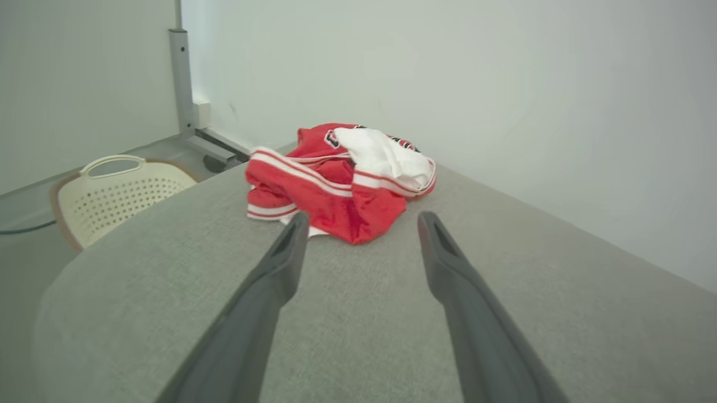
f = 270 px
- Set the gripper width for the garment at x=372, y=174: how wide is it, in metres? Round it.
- roughly 0.18 m
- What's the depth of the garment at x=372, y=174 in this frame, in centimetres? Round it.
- roughly 28 cm
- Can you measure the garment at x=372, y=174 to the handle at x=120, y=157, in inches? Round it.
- roughly 24 in
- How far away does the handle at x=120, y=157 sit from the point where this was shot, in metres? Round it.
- roughly 0.57 m
